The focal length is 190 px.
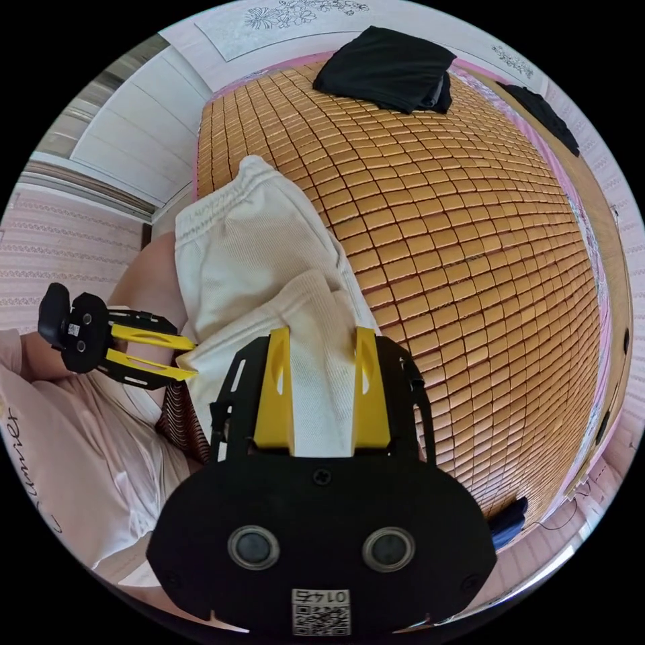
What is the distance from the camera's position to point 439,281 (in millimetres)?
184

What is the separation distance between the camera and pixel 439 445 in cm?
19.2

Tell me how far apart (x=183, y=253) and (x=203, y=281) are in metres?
0.055

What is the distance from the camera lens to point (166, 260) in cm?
21.4

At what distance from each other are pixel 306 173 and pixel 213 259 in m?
0.162

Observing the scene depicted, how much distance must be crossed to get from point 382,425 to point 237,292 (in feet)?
0.551

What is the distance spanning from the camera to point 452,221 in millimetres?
175

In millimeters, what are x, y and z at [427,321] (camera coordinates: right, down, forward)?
(114, -8, 188)

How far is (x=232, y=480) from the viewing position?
0.133 feet

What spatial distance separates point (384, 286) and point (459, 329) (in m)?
0.103

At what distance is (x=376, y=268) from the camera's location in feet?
0.630

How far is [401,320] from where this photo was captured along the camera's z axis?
0.192 m

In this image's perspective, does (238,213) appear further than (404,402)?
Yes

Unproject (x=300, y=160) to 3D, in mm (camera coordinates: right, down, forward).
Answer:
(-33, -231, 195)

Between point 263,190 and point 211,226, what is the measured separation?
73mm

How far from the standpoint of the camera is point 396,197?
0.182 metres

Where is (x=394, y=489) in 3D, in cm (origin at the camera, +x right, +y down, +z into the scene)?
(2.0, 4.5, 3.9)

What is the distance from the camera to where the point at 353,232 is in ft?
0.630

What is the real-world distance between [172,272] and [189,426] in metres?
0.296

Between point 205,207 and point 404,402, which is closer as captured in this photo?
point 404,402

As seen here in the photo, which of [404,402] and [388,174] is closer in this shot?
[404,402]
